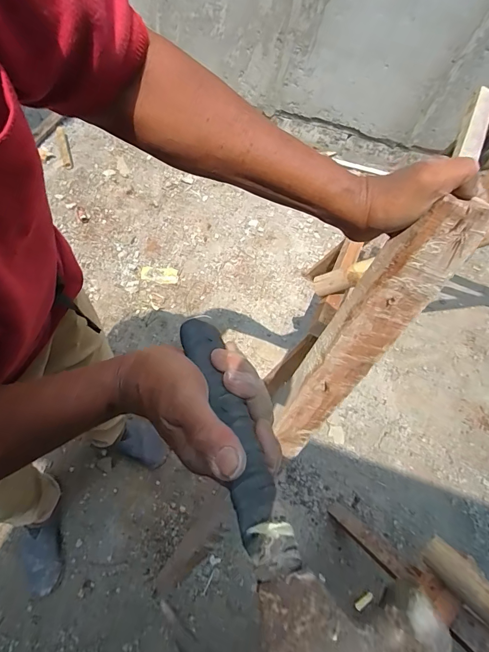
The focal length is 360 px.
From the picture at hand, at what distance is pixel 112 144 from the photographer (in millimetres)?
1958

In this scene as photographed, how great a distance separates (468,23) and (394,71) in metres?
0.307

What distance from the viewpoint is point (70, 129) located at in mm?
1993

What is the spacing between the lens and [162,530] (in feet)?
3.668

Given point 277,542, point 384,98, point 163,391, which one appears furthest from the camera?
point 384,98

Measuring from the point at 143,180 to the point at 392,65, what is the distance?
1358 millimetres

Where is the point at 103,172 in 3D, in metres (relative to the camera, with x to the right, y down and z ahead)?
(-0.786, -0.851, 1.836)

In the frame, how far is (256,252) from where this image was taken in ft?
5.607

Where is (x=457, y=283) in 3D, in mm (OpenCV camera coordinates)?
(985, -219, 1783)

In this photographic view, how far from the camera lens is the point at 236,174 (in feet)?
1.029

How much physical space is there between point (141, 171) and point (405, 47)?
1.412 m

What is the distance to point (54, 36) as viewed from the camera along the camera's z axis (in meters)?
0.195

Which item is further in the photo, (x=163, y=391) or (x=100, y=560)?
(x=100, y=560)

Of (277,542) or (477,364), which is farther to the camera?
(477,364)

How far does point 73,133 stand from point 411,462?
2.363 m

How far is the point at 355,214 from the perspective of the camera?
31.8cm

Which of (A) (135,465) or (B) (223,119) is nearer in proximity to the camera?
(B) (223,119)

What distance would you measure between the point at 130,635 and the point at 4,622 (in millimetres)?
331

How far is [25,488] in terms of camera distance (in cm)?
76.5

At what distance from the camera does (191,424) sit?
0.242 meters

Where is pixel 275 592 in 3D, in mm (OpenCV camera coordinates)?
(13, 128, 196)

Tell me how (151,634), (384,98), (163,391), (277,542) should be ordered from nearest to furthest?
(277,542)
(163,391)
(151,634)
(384,98)

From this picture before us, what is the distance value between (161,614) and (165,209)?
155.4 cm
